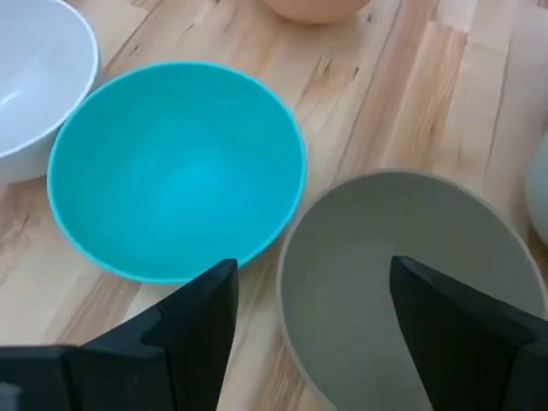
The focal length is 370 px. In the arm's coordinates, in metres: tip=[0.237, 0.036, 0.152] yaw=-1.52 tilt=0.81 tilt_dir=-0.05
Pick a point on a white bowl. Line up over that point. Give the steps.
White bowl: pixel (5, 69)
Going straight down, the gripper lands at: (282, 323)
Offset right in the picture: about -0.215 m
Offset up in the picture: about 0.198 m
Picture right, in the arm's axes = (cos(yaw), sin(yaw)) = (cos(-1.52), sin(-1.52)) = (0.051, -0.999)
Picture up, in the arm's axes = (-sin(yaw), cos(yaw)) = (0.999, 0.051)
Move = offset right * picture right + offset up * picture up = -0.215 * (0.051, -0.999) + 0.198 * (0.999, 0.051) = (0.187, 0.225) m
Target = tip + move = (0.237, 0.036) + (0.187, 0.225) = (0.424, 0.261) m
Distance to move = sqrt(0.187^2 + 0.225^2) = 0.293 m
Lined up to begin with (within 0.02 m)? 0.293 >= 0.02, so no
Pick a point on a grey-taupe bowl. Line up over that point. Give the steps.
Grey-taupe bowl: pixel (395, 212)
Going straight down, the gripper lands at: (282, 323)
Offset right in the picture: about 0.079 m
Offset up in the picture: about 0.076 m
Picture right, in the arm's axes = (cos(yaw), sin(yaw)) = (cos(-1.52), sin(-1.52)) = (0.051, -0.999)
Picture up, in the arm's axes = (-sin(yaw), cos(yaw)) = (0.999, 0.051)
Move = offset right * picture right + offset up * picture up = 0.079 * (0.051, -0.999) + 0.076 * (0.999, 0.051) = (0.080, -0.075) m
Target = tip + move = (0.237, 0.036) + (0.080, -0.075) = (0.317, -0.039) m
Distance to move = sqrt(0.080^2 + (-0.075)^2) = 0.110 m
Lined up to begin with (within 0.02 m)? 0.110 >= 0.02, so no
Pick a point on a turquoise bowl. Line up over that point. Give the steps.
Turquoise bowl: pixel (177, 170)
Going straight down, the gripper lands at: (282, 323)
Offset right in the picture: about -0.074 m
Offset up in the picture: about 0.120 m
Picture right, in the arm's axes = (cos(yaw), sin(yaw)) = (cos(-1.52), sin(-1.52)) = (0.051, -0.999)
Picture up, in the arm's axes = (-sin(yaw), cos(yaw)) = (0.999, 0.051)
Move = offset right * picture right + offset up * picture up = -0.074 * (0.051, -0.999) + 0.120 * (0.999, 0.051) = (0.116, 0.080) m
Target = tip + move = (0.237, 0.036) + (0.116, 0.080) = (0.353, 0.116) m
Distance to move = sqrt(0.116^2 + 0.080^2) = 0.141 m
Lined up to begin with (within 0.02 m)? 0.141 >= 0.02, so no
